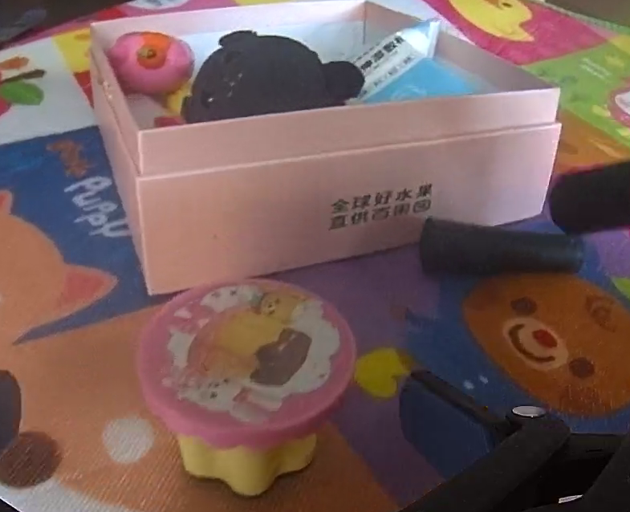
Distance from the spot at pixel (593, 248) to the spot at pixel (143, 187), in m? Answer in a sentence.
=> The direct distance between the spot at pixel (143, 187) and the spot at pixel (593, 248) works out to 0.211 metres.
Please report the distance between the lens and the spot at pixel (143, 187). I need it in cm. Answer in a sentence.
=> Seen from the camera, the spot at pixel (143, 187) lies at a depth of 19.7 centimetres.
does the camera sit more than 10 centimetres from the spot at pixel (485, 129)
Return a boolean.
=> true
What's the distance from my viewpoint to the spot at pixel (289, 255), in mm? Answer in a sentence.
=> From the viewpoint of this photo, the spot at pixel (289, 255) is 239 millimetres away.
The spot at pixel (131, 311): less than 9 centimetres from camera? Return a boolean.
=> false
